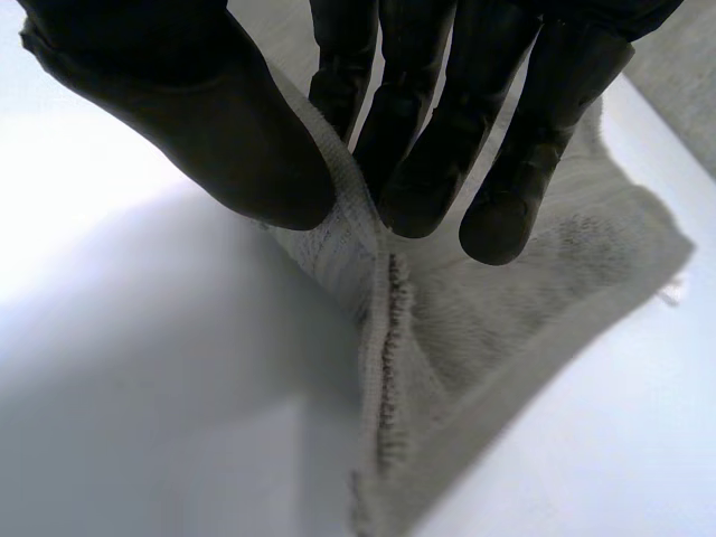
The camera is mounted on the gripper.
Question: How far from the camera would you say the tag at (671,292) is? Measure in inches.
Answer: The depth is 12.5 inches.

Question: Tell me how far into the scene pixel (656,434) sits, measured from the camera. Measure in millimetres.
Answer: Roughly 229 millimetres from the viewpoint.

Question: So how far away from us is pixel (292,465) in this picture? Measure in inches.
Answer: Somewhere near 5.2 inches.

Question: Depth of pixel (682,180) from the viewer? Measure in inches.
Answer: Approximately 18.7 inches.

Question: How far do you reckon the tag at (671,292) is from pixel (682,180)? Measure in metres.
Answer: roughly 0.230 metres

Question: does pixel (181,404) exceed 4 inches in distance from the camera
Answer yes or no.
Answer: Yes

